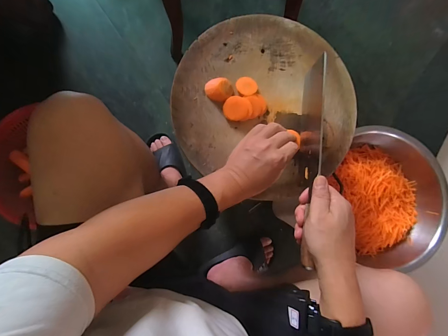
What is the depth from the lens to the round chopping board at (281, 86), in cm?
48.0
